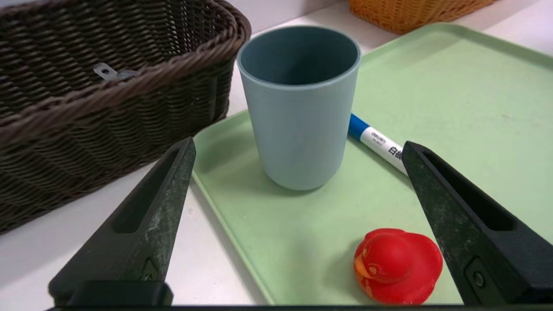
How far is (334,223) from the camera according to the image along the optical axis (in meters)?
0.208

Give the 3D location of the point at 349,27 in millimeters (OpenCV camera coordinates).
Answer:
(112, -186, 409)

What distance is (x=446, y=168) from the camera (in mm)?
97

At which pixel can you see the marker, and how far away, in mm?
(380, 144), 234 mm

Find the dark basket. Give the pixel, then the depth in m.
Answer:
(107, 99), 0.169 m

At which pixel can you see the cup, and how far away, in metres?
(300, 107), 0.153 metres

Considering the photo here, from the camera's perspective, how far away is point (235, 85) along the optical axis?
337mm

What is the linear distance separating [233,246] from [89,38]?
272 millimetres

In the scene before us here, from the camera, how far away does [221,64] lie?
208 mm

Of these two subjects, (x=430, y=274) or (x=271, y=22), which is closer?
(x=430, y=274)

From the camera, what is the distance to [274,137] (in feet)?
0.588

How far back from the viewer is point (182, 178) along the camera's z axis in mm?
105

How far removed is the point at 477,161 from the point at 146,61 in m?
0.367

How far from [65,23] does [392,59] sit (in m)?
0.362

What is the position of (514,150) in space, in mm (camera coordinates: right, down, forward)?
(209, -3, 239)

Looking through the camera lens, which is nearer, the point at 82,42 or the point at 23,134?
the point at 23,134

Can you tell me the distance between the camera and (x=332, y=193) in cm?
22.5

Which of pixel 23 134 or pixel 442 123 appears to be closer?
pixel 23 134

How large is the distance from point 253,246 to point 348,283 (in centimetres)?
6.9

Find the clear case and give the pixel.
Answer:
(106, 71)

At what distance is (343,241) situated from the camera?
0.651ft
